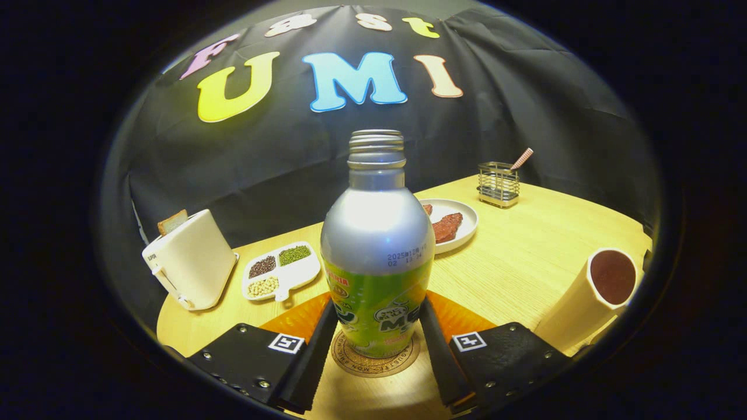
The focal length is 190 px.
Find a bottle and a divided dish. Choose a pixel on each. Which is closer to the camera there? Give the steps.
Bottle: at (377, 251), depth: about 7.9 cm
Divided dish: at (282, 269), depth: about 26.9 cm
Depths: 7.9 < 26.9
Answer: bottle
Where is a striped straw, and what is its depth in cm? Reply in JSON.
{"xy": [522, 159], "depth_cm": 32.2}
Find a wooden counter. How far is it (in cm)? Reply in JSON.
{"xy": [525, 251], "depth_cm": 21.7}
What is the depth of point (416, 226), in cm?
8.6
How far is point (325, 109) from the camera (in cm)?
44.5
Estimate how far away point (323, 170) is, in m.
0.501
